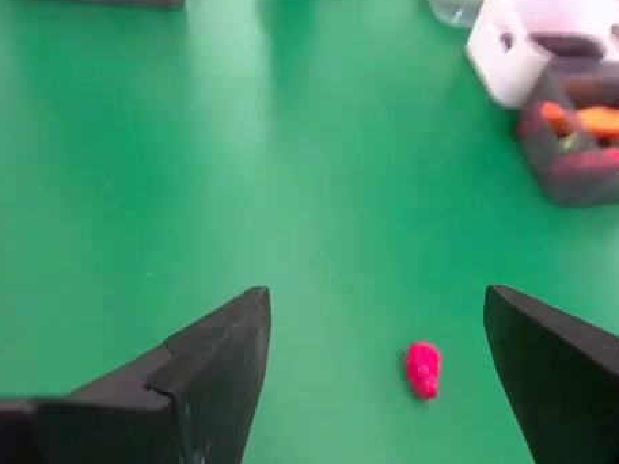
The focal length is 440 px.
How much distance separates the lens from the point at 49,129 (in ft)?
1.370

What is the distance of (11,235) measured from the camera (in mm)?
357

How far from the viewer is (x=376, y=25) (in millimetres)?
577

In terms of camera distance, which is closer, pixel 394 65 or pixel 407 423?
pixel 407 423

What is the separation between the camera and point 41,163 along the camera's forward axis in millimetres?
397

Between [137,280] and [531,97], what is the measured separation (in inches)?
16.95

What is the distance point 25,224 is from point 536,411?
0.388 m

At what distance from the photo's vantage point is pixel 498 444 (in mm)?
307

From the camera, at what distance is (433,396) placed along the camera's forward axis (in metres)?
0.317

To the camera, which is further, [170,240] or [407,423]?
[170,240]

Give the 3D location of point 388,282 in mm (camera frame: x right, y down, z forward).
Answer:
(68, 43, 371)

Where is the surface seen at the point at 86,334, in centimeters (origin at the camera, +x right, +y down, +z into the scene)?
(-15.6, 7.2, 32.1)

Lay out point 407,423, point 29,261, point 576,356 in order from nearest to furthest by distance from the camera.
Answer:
1. point 576,356
2. point 407,423
3. point 29,261

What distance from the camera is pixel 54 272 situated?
34.4cm

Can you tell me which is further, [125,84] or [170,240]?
[125,84]

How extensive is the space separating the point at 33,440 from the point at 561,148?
1.601 ft

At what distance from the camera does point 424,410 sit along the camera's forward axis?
1.038ft

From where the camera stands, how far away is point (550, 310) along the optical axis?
8.6 centimetres

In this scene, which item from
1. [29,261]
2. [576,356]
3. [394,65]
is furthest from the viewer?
[394,65]

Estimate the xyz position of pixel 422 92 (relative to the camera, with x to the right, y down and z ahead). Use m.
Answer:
(0.135, -0.165, 0.515)

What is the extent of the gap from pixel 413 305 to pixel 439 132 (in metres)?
0.218

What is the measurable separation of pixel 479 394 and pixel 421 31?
1.547 ft

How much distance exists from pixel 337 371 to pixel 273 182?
0.594ft
